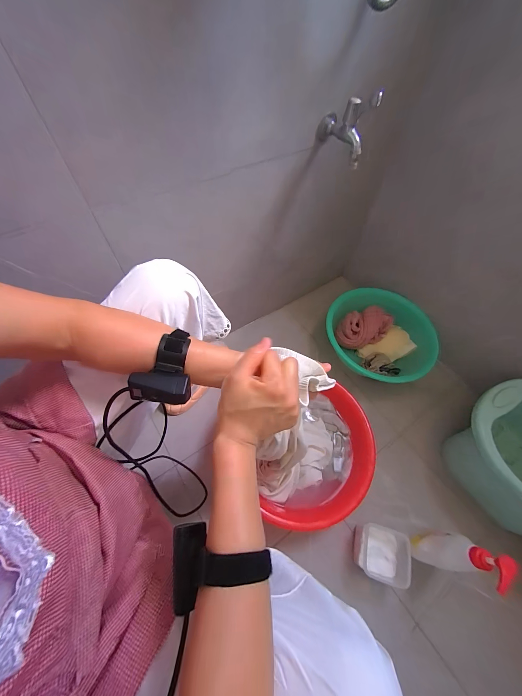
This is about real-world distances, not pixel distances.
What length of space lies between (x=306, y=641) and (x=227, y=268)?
2.189ft

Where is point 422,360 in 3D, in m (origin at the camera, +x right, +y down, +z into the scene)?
(0.501, 0.039, 0.792)

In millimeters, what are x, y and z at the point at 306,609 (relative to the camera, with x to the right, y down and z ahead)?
(49, 283, 277)

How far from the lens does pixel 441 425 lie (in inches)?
33.92

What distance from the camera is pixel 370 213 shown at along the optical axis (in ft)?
2.650

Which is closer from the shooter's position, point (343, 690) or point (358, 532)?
point (343, 690)

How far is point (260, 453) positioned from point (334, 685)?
0.229m

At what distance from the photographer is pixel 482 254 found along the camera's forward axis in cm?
76.1

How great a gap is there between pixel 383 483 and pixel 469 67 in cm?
107.0

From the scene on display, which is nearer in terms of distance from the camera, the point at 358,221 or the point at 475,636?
the point at 475,636

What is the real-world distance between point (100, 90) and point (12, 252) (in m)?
0.255

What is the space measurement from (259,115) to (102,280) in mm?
404

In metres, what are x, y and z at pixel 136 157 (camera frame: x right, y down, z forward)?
(-0.195, -0.298, 0.400)

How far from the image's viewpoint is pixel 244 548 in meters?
0.230

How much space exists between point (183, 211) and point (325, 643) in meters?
0.643

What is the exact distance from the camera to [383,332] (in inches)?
35.08

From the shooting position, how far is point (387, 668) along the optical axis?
229 mm

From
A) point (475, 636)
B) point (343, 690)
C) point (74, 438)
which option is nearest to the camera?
point (343, 690)

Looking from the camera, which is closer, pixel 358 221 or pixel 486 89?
pixel 486 89

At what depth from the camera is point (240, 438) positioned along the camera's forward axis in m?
0.283

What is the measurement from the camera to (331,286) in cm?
104.4

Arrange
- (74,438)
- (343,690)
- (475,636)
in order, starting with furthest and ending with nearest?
1. (475,636)
2. (74,438)
3. (343,690)

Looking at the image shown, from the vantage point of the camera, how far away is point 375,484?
2.834 ft
